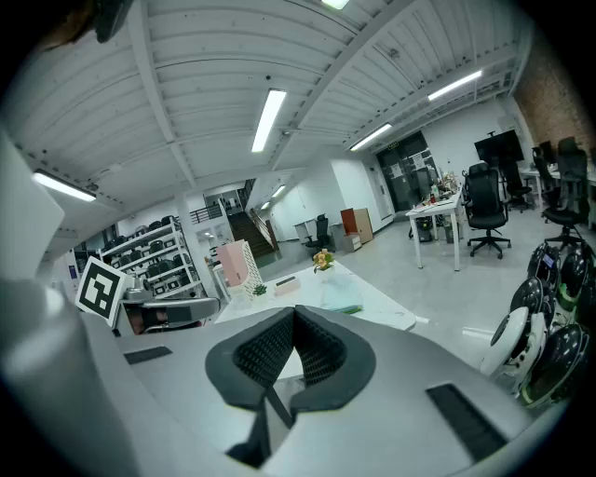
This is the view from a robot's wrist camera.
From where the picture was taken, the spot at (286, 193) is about 5.0 m away.
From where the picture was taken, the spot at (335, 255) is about 3.3 m away.
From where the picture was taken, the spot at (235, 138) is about 2.1 m away.
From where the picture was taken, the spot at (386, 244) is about 2.8 m away.
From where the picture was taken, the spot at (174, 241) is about 2.3 m away.
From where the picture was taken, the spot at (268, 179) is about 4.4 m away.
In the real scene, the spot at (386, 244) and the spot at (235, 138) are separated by 3.7 m, point to point.
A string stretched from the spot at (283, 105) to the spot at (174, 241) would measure 3.2 m.
